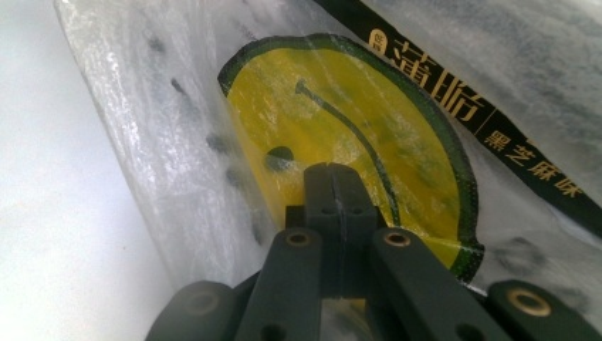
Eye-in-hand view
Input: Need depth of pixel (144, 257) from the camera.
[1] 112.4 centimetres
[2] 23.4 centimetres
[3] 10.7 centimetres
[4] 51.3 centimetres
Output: 3
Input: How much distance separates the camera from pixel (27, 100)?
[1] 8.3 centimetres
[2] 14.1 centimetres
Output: 2
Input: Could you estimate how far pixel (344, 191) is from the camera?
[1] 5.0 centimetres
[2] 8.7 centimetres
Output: 2
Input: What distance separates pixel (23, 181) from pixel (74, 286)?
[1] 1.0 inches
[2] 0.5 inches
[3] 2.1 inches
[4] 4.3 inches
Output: 3
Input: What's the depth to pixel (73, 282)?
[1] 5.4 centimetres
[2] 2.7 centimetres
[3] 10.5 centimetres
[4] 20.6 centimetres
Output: 3
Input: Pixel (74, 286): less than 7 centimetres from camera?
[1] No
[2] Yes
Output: 1
